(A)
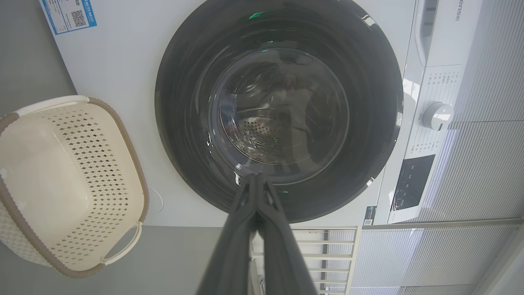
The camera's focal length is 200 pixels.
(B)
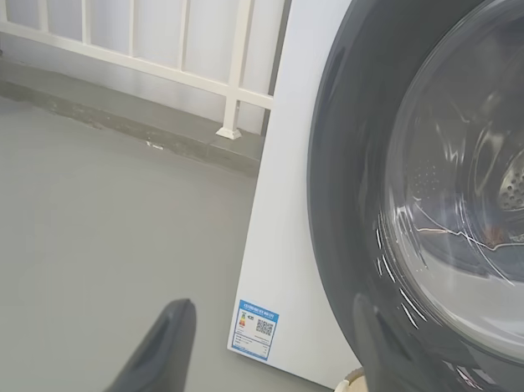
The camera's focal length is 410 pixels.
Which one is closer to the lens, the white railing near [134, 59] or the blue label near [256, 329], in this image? the blue label
